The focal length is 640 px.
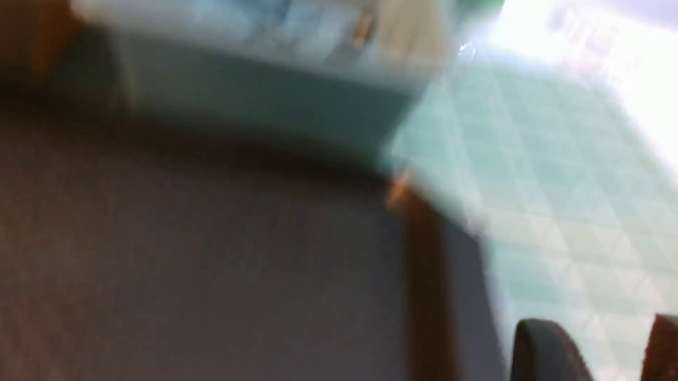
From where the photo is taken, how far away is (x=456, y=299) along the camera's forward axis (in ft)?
0.928

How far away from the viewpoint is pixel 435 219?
34.1 centimetres

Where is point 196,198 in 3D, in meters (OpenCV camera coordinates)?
(-0.074, 0.004, 0.338)

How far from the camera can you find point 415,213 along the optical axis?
1.200 feet

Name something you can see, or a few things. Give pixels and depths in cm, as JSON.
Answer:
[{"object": "blue tub", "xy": [246, 96], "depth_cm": 40.0}]

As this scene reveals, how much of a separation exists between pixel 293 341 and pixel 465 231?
0.353 feet

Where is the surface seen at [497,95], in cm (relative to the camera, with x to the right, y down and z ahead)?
(13.1, -7.9, 52.3)

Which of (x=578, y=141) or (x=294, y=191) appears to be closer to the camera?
(x=294, y=191)

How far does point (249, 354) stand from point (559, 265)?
0.193 m

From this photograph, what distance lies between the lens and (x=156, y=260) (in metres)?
0.298

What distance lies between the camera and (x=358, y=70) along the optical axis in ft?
1.215

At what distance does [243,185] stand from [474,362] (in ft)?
0.537

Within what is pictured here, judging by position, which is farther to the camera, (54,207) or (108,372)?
(54,207)

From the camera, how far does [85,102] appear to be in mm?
385

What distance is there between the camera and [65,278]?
0.278 m

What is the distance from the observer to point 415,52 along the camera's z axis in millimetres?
443

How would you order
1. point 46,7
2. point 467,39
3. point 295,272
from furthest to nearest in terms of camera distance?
point 467,39, point 46,7, point 295,272

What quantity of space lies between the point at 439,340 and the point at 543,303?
0.282 feet
